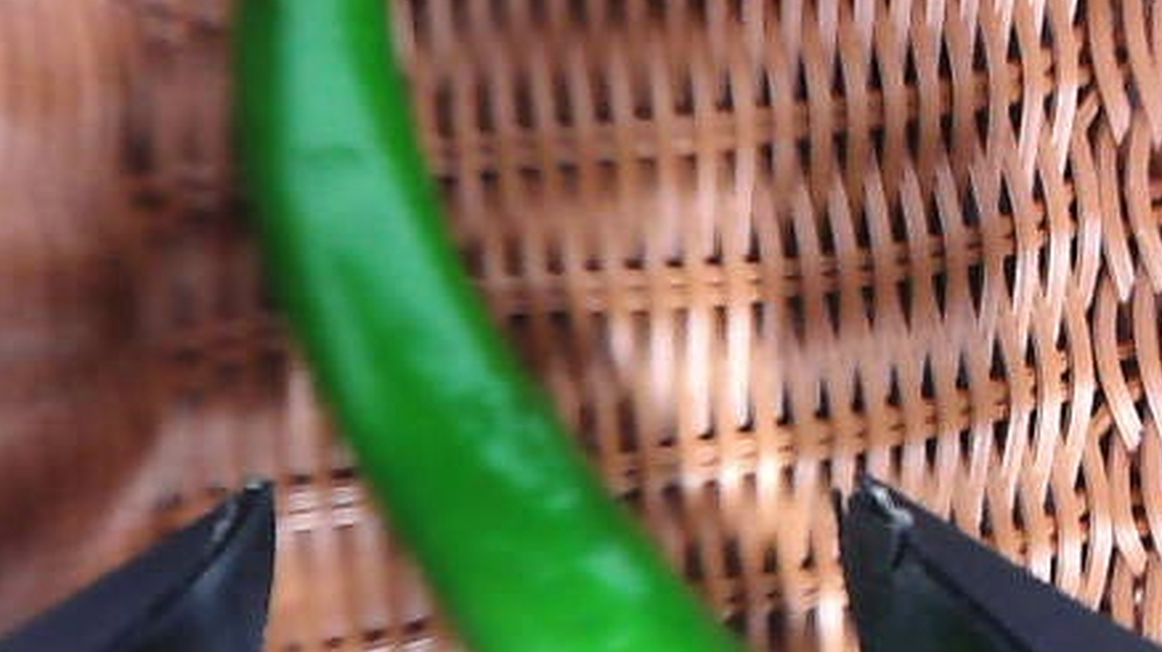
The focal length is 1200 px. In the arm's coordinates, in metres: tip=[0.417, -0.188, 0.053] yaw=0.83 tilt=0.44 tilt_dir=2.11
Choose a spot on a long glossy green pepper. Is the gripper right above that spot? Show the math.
Long glossy green pepper: at (462, 433)
Spot straight below the gripper: (562, 520)
Gap right in the image ≈ -0.011 m
Gap up in the image ≈ 0.010 m
Image right, in the arm's axes = (cos(yaw), sin(yaw)) = (cos(0.83), sin(0.83)) = (0.675, 0.738)
Image up, in the arm's axes = (-sin(yaw), cos(yaw)) = (-0.738, 0.675)
Move = gap right × image right + gap up × image up = -0.011 × (0.675, 0.738) + 0.010 × (-0.738, 0.675) = (-0.015, -0.001) m
Goal = tip + move = (0.417, -0.188) + (-0.015, -0.001) = (0.402, -0.189) m
Distance to move = √((-0.015)² + (-0.001)²) = 0.015 m
Lined up (within 0.02 m)? 0.015 < 0.02, so yes
